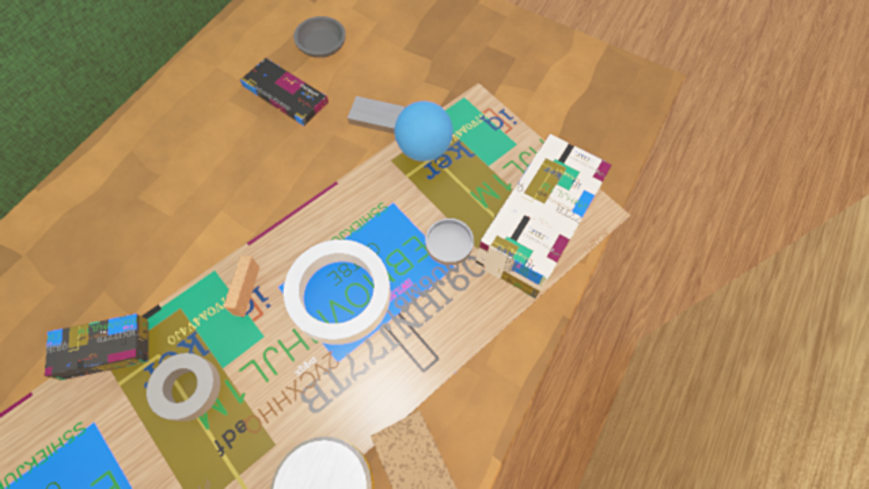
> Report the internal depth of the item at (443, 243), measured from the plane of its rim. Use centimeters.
0.8 cm
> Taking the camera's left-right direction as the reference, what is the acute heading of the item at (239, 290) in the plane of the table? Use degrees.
82°
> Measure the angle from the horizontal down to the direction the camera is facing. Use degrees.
66°
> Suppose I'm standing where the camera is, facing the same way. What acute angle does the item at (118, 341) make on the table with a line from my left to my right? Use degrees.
13°
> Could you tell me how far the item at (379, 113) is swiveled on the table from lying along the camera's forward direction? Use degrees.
78°
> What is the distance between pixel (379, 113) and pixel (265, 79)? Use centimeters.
15.2 cm
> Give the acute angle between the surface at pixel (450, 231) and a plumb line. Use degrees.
89°
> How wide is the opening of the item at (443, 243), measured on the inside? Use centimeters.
4.8 cm
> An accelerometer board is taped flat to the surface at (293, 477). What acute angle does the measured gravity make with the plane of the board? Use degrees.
90°
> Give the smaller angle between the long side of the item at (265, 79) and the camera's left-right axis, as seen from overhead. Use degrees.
36°
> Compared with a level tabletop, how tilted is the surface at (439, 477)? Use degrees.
0°
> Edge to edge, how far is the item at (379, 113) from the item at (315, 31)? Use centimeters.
7.7 cm
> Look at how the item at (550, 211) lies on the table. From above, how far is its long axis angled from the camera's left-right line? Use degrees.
58°
